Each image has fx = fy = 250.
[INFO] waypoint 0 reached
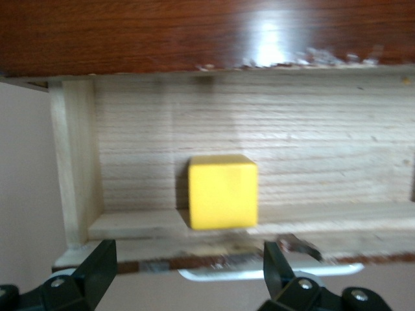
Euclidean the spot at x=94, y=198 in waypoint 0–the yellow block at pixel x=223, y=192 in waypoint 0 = 4.3 inches
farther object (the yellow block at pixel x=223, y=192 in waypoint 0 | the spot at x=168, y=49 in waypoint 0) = The yellow block at pixel x=223, y=192 in waypoint 0
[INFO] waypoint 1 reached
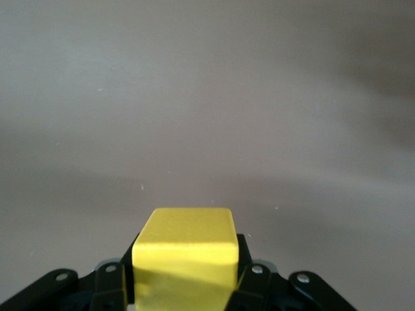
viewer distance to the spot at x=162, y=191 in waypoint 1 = 14.0 inches
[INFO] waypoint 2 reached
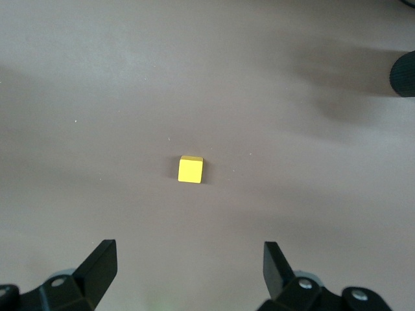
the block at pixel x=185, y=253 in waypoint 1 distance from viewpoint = 4.5 inches
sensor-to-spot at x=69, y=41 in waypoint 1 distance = 12.9 inches
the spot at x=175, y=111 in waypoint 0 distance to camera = 8.5 inches
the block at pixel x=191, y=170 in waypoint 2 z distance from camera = 21.8 inches
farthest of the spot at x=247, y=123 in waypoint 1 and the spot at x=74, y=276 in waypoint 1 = The spot at x=247, y=123 in waypoint 1
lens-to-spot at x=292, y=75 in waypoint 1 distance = 13.1 inches
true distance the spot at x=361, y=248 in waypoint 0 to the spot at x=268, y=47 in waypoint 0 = 6.0 inches
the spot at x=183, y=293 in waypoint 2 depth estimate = 25.9 inches
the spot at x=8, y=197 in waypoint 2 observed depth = 24.5 inches
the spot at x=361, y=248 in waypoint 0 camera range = 7.0 inches
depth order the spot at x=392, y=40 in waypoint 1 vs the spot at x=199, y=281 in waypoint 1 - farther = The spot at x=392, y=40 in waypoint 1
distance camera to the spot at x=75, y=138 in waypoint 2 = 23.3 inches
